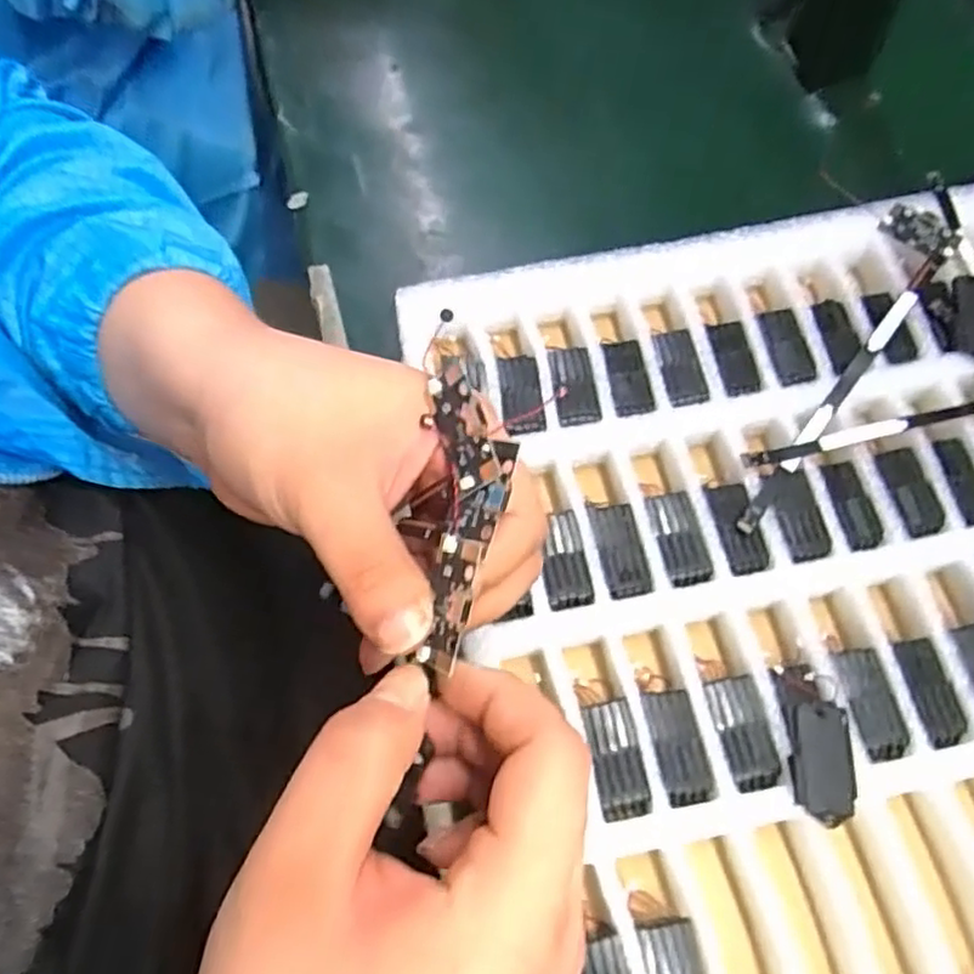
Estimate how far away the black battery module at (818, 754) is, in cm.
26.9
